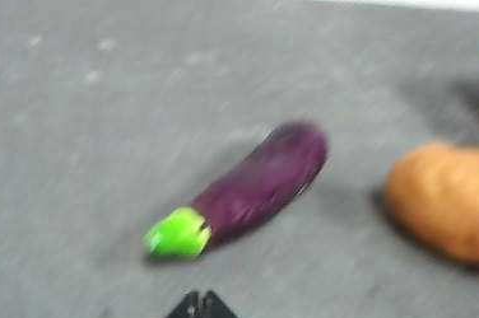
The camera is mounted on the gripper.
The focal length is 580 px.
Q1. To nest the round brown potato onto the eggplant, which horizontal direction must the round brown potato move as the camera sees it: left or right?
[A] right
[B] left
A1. B

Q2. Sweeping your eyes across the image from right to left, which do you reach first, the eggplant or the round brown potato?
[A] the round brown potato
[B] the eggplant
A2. A

